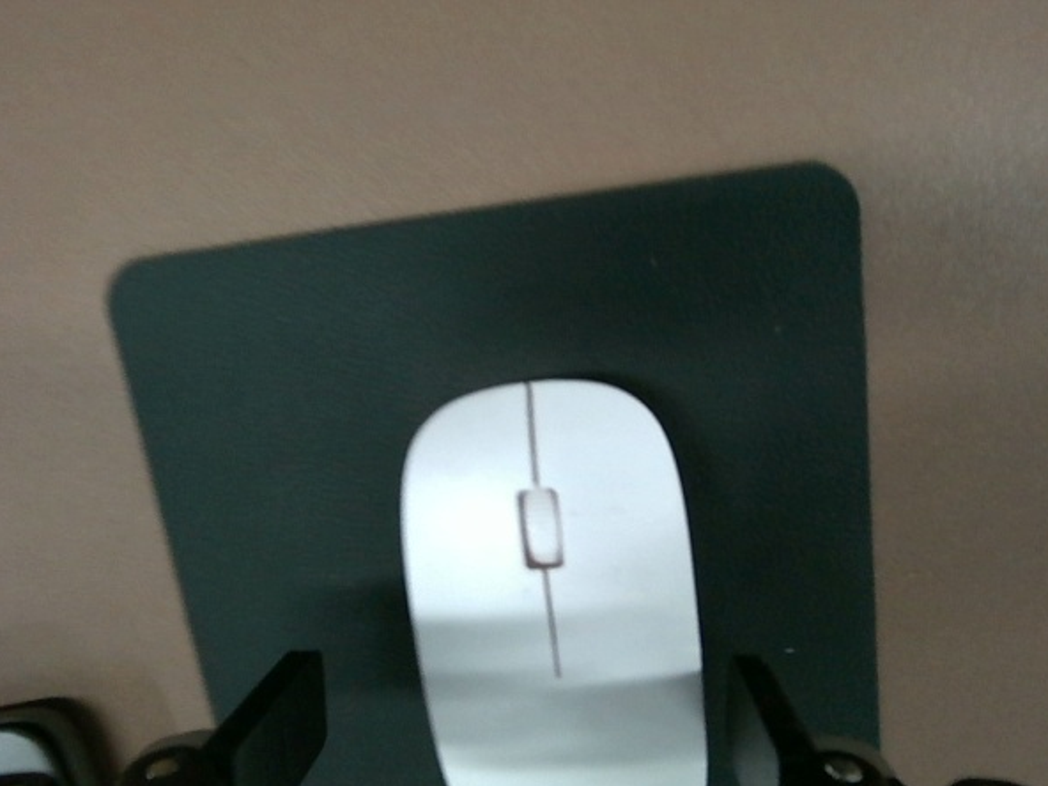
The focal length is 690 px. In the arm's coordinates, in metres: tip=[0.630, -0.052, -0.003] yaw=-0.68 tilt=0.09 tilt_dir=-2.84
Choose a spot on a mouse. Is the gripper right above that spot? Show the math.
Mouse: at (549, 547)
Where the gripper would land: (525, 691)
Gap right in the image ≈ 0.008 m
Gap up in the image ≈ 0.044 m
Image right, in the arm's axes = (cos(yaw), sin(yaw)) = (cos(-0.68), sin(-0.68)) = (0.778, -0.629)
Image up, in the arm's axes = (-sin(yaw), cos(yaw)) = (0.629, 0.778)
Move = gap right · image right + gap up · image up = 0.008 · (0.778, -0.629) + 0.044 · (0.629, 0.778) = (0.034, 0.029) m
New position = tip + move = (0.630, -0.052) + (0.034, 0.029) = (0.664, -0.023) m
Length of the move = √(0.034² + 0.029²) = 0.045 m
Lined up (within 0.02 m)? 0.045 ≥ 0.02, so no
